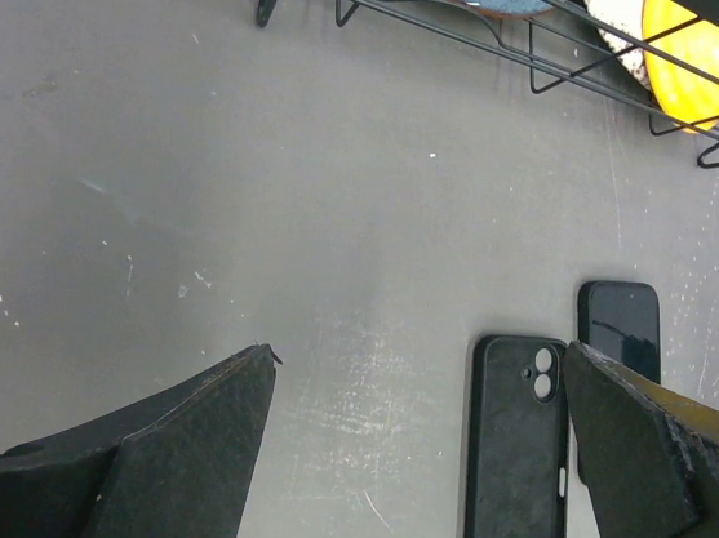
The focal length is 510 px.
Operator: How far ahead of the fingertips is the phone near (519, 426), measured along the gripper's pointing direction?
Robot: About 2.6 in along the axis.
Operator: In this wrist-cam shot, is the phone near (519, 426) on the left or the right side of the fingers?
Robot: Right, judging by the image.
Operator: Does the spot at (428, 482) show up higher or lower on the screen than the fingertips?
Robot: In the shot, the spot at (428, 482) appears lower than the fingertips.
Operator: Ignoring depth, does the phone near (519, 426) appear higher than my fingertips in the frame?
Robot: No.
